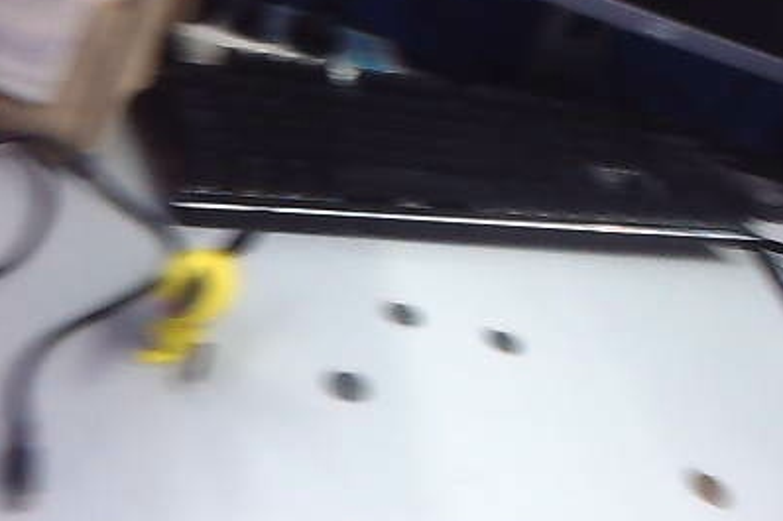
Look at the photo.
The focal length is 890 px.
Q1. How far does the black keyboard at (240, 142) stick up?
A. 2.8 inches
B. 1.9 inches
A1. B

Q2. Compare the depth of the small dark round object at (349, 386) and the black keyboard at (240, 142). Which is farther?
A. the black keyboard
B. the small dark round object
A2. A

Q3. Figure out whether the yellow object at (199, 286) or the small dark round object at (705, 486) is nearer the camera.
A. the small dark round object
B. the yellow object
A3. B

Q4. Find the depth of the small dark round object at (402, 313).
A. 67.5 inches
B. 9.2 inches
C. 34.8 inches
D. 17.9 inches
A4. D

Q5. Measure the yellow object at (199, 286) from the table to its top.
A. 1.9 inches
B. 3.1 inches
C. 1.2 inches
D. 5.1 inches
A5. A

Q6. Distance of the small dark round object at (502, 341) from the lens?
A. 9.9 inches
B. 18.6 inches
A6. B

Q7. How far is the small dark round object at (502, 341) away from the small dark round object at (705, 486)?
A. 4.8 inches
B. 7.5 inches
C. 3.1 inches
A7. A

